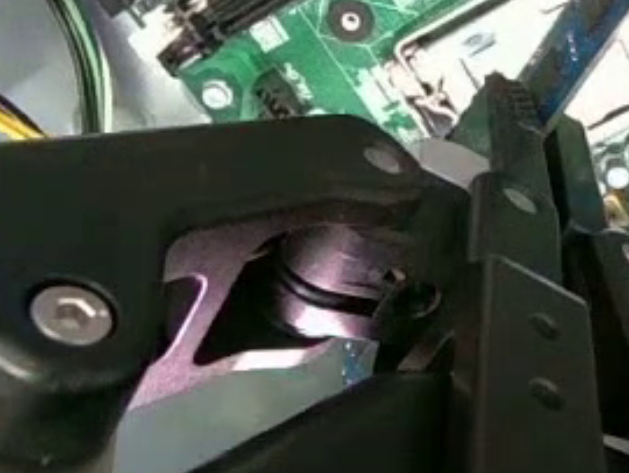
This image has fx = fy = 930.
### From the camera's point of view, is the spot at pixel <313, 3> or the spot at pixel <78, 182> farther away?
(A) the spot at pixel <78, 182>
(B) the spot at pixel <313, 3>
(B)

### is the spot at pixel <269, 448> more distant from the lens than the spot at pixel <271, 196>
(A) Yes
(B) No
(B)

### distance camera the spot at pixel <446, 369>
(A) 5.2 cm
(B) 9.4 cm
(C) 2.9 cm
(B)

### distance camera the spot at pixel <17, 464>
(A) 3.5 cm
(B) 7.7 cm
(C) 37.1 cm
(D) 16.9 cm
(B)

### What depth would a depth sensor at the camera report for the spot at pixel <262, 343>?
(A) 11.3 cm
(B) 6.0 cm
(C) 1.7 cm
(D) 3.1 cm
(A)

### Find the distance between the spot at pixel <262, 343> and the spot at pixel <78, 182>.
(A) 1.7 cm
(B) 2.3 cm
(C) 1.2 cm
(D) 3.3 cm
(D)

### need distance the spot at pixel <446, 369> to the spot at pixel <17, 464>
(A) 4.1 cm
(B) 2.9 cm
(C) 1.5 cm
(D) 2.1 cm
(A)

